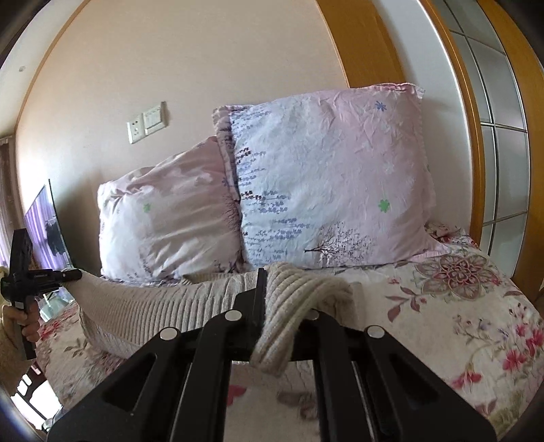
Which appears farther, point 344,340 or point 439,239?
point 439,239

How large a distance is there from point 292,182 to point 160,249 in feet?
1.129

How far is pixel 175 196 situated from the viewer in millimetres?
444

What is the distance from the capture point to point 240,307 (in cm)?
8.8

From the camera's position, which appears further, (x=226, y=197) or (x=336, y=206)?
(x=226, y=197)

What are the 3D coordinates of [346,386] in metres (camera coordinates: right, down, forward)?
(0.021, 0.047, 0.043)

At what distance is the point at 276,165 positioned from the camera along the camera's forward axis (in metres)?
0.402

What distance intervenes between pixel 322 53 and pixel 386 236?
0.462m

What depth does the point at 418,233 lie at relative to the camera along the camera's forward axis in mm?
372

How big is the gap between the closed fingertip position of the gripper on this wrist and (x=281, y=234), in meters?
0.291

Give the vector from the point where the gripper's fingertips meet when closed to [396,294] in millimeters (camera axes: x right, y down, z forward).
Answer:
(215, 90, 172)

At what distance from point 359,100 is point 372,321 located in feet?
1.329

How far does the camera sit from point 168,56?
1.477 feet

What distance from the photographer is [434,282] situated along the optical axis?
28.9cm

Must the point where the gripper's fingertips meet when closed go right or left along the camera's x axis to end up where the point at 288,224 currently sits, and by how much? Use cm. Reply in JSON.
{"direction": "right", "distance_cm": 3.3}

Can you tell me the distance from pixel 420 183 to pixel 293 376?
0.416 metres

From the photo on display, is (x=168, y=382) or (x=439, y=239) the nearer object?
(x=168, y=382)

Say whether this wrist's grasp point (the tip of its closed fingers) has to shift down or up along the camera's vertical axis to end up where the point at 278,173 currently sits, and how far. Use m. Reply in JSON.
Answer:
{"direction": "up", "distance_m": 0.129}

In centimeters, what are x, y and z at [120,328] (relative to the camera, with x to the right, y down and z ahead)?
(-12.3, 8.7, 12.1)

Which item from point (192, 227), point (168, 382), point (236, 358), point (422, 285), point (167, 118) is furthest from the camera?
point (167, 118)

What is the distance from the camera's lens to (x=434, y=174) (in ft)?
1.374

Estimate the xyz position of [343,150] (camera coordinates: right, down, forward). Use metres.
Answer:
(0.135, -0.132, 0.358)

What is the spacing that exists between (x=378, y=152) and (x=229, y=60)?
0.448 m

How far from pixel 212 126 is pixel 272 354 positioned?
555 mm

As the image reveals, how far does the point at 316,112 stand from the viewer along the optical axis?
0.370m

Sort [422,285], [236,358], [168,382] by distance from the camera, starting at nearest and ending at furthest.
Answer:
[168,382], [236,358], [422,285]

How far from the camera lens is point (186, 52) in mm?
440
